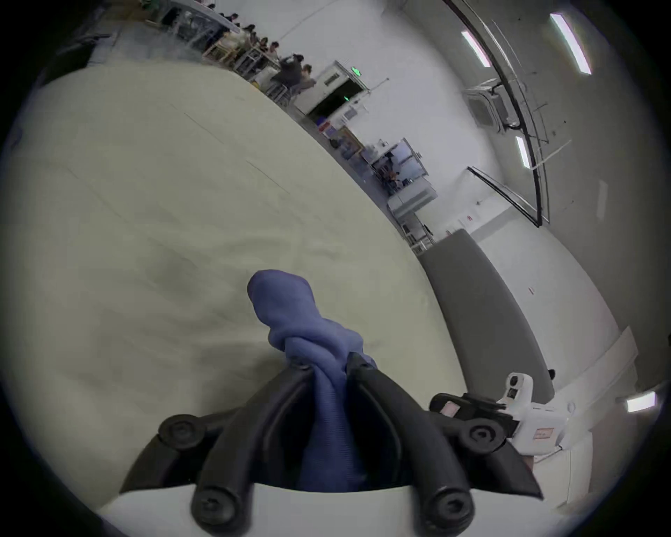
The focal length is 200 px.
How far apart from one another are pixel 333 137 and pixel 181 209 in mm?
6742

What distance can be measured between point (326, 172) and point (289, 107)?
18.782ft

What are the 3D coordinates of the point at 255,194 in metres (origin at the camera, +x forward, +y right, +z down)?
(0.315, -0.139, -0.132)

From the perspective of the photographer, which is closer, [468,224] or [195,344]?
[195,344]

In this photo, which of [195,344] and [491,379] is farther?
[491,379]

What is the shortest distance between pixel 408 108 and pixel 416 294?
729.3 cm

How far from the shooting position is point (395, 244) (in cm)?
108.1

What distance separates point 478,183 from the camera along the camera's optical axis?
263.21 inches

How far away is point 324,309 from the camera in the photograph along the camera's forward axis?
30.4 cm

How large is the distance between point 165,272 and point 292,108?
656.8cm

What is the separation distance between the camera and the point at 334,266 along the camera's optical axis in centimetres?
40.1

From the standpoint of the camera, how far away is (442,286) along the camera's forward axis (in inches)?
52.87

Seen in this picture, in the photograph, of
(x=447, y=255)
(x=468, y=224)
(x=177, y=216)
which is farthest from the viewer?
(x=468, y=224)

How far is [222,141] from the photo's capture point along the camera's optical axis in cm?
30.6

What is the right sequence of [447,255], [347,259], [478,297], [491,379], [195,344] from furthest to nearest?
[447,255], [478,297], [491,379], [347,259], [195,344]

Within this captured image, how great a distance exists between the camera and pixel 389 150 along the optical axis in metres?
6.16

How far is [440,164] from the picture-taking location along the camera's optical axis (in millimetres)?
6361

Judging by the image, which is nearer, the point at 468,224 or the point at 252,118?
the point at 252,118

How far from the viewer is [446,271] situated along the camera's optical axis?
1386 mm

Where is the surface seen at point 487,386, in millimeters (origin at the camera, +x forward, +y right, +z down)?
(763, 842, 646)

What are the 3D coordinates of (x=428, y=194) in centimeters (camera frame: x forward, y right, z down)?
(618.6, 327.1, -263.1)

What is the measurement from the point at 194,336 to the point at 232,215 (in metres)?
0.17

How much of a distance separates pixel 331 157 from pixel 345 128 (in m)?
5.75
